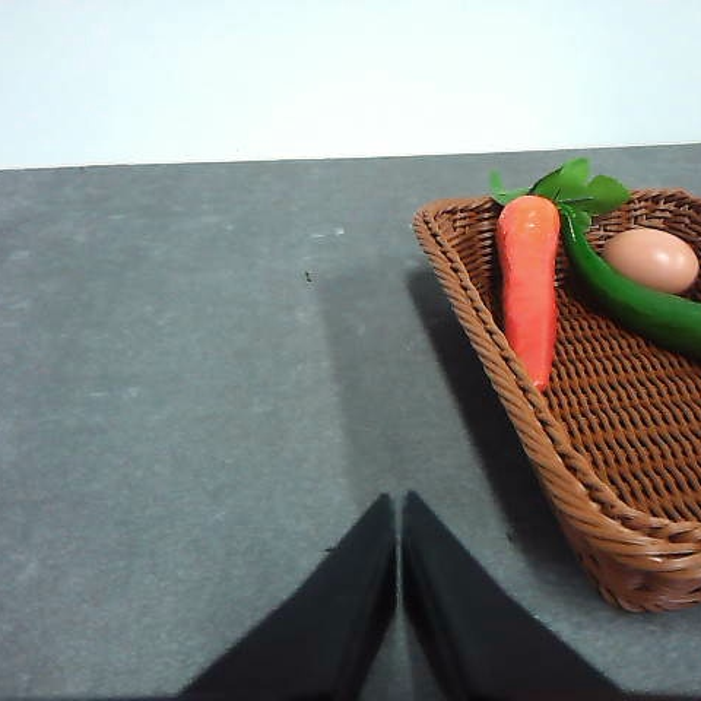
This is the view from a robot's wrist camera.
How long is it, the tan egg?
1. 57 millimetres 2. 120 millimetres

1

How far from the camera would you say the green pepper is?
1. 932 millimetres 2. 579 millimetres 3. 360 millimetres 4. 224 millimetres

3

Camera distance of the carrot?
1. 177 millimetres 2. 365 millimetres

2

Give me the range from the camera to the tan egg.
1. 829 millimetres 2. 404 millimetres 3. 96 millimetres 4. 197 millimetres

2

